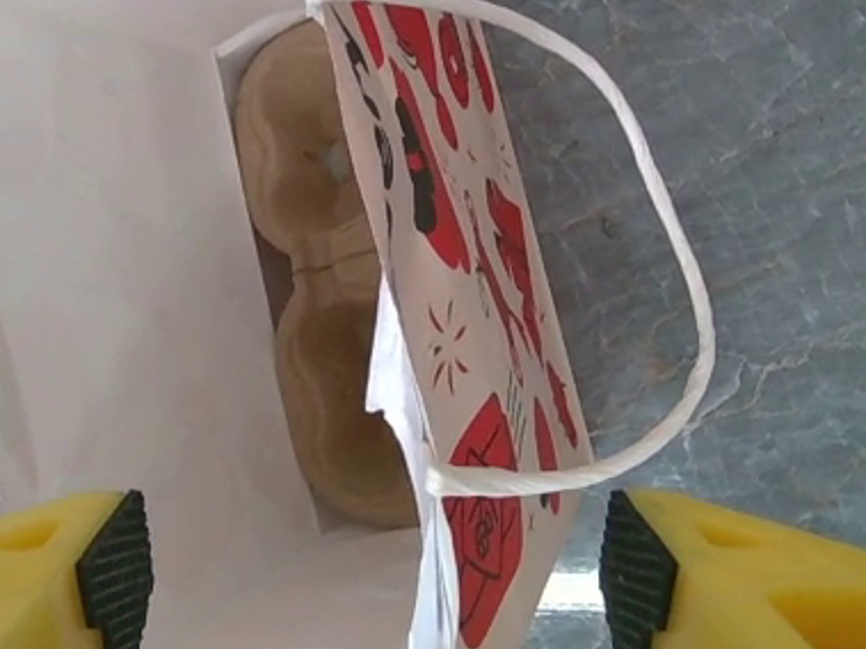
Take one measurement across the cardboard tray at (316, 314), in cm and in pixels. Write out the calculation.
Actual span ≈ 20.9 cm
Edges: (276, 38), (365, 526)
Apparent span = √((365 - 276)² + (526 - 38)²) = 496 px
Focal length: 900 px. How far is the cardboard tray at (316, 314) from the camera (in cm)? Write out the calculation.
Distance from the camera = focal length · actual span / apparent span = 900 · 20.9 / 496 = 37.9 cm
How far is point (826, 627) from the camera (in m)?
0.071
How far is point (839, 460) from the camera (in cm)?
35.7
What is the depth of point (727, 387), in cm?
37.1
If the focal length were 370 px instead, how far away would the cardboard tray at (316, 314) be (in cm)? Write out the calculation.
Distance from the camera = focal length · actual span / apparent span = 370 · 20.9 / 496 = 15.6 cm
